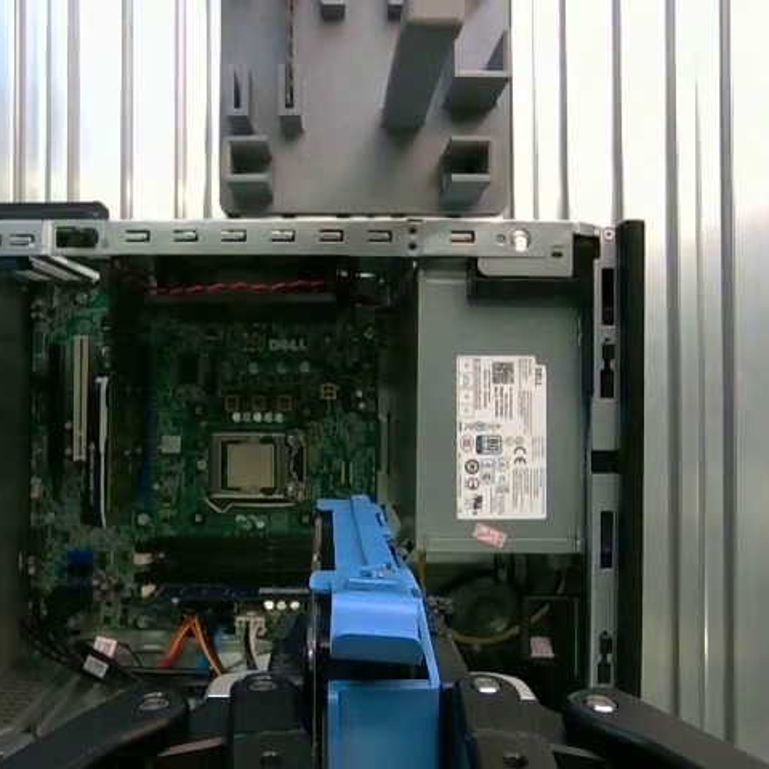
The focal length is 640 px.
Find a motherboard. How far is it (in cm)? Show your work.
Location: (197, 425)
Edges: (32, 448), (377, 452)
Size in pixels = √((377 - 32)² + (452 - 448)²) = 345 px
Physical size ≈ 24.2 cm
Depth = focal length · physical size / size in pixels = 640 · 24.2 / 345 = 44.9 cm
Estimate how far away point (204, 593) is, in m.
0.419
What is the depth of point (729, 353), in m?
0.454
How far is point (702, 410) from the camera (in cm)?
45.5
